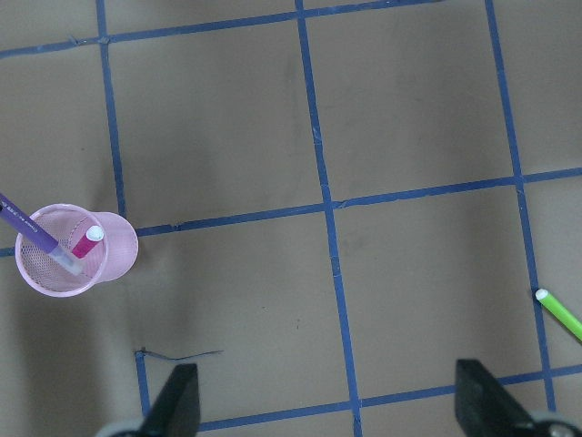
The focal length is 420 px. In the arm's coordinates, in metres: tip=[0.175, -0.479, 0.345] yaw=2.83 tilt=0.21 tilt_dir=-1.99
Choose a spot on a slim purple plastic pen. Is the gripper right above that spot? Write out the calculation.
Slim purple plastic pen: pixel (27, 228)
Spot straight below the gripper: (298, 295)
Offset right in the picture ≈ -0.226 m
Offset up in the picture ≈ 0.073 m
Picture right, in the arm's axes = (cos(yaw), sin(yaw)) = (cos(2.83), sin(2.83)) = (-0.952, 0.307)
Picture up, in the arm's axes = (-sin(yaw), cos(yaw)) = (-0.307, -0.952)
Move = offset right × picture right + offset up × picture up = -0.226 × (-0.952, 0.307) + 0.073 × (-0.307, -0.952) = (0.193, -0.139) m
New position = tip + move = (0.175, -0.479) + (0.193, -0.139) = (0.368, -0.618) m
Length of the move = √(0.193² + (-0.139)²) = 0.238 m
Lined up (within 0.02 m)? 0.238 ≥ 0.02, so no
